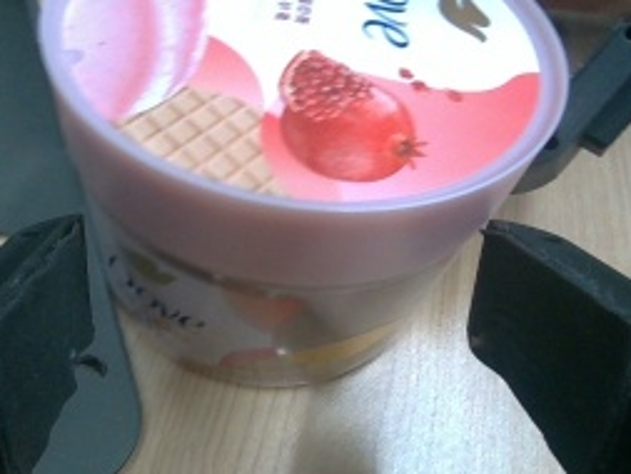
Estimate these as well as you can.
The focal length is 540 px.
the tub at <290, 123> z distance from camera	76 mm
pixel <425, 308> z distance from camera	156 mm
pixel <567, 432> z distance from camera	77 mm
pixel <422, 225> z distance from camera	75 mm
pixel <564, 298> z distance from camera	79 mm
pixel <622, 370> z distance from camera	70 mm
